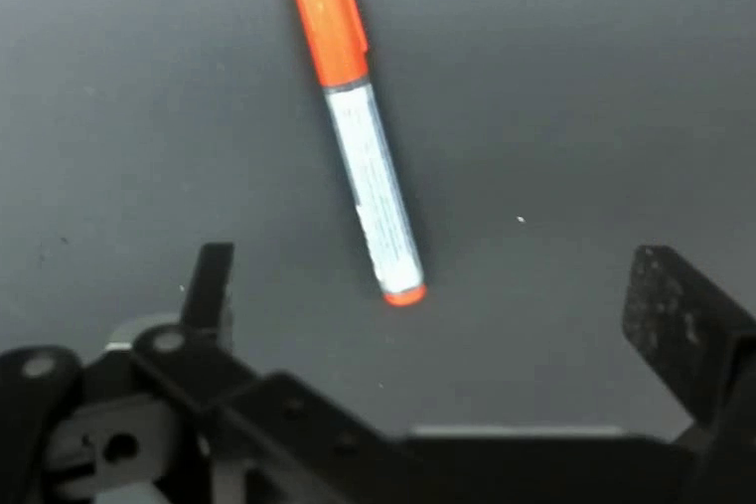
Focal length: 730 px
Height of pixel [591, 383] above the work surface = 0 cm
